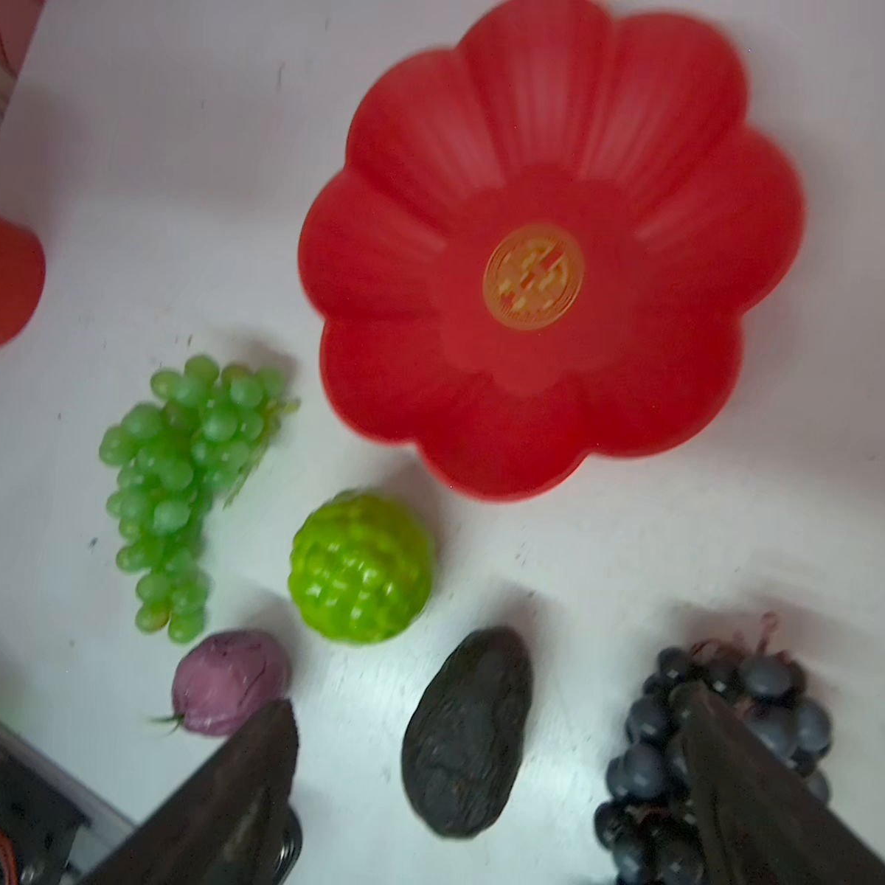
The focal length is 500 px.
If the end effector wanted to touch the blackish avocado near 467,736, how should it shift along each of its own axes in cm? 1.5 left / 12.4 down / 8.3 forward
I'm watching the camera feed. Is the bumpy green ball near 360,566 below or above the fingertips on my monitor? above
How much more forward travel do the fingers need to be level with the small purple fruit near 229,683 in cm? 12.2
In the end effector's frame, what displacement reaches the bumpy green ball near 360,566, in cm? 6.9 left / 7.2 down / 12.9 forward
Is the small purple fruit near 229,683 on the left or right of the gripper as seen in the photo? left
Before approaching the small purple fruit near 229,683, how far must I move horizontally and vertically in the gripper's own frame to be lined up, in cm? 14.7 left / 14.2 down
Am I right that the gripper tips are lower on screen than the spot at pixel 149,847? no
